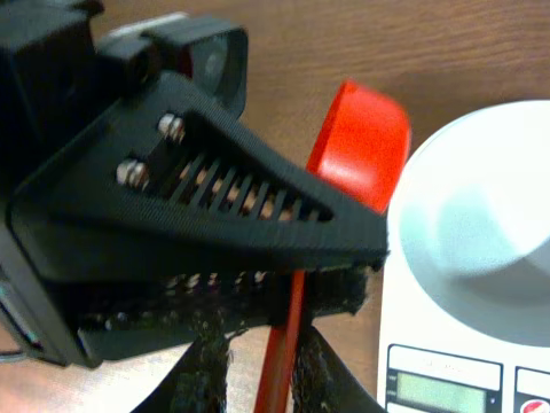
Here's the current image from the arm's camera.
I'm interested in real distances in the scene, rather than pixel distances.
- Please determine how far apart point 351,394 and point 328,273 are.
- 4.3 cm
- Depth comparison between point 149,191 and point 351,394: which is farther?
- Point 149,191
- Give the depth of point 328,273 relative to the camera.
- 10.2 cm
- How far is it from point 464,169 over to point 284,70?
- 20.1 cm
